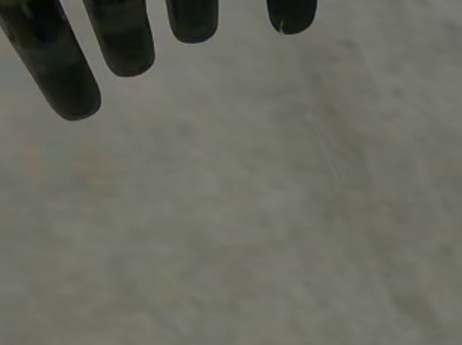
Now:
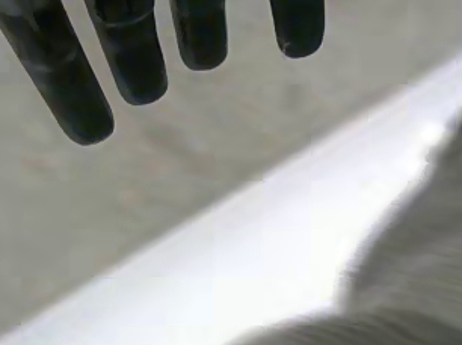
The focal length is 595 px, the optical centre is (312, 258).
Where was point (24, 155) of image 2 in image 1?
[285, 315]
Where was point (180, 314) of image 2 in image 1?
out of view
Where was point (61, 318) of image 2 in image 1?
out of view
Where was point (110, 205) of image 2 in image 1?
out of view
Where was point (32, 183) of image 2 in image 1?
[287, 340]
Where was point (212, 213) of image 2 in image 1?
out of view
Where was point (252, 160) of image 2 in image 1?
out of view
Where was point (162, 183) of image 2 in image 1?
out of view
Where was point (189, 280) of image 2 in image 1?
out of view
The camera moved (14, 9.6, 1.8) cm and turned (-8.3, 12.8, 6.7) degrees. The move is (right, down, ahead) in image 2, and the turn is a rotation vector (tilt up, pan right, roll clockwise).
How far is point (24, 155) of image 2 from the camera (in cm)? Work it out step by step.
Same point in image 1: (285, 315)
Lens distortion: small
With the camera's turn undone = (285, 315) rotated by (8.3, -12.8, -6.7) degrees = (151, 240)
Disparity in x = 151 - 24 = 127 px
Pixels from centre = 151 - 312 = -161 px
Depth = (focal length × move right - pixels from centre × move ahead) / disparity = (595 × 14 - (-161) × 1.8) / 127 = (8330 - (-289.8)) / 127 = 8619.8 / 127 = 67.9 cm
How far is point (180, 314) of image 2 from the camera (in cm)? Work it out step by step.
Same point in image 1: out of view, so can't triangulate
Depth by eye ≈ 56.4 cm
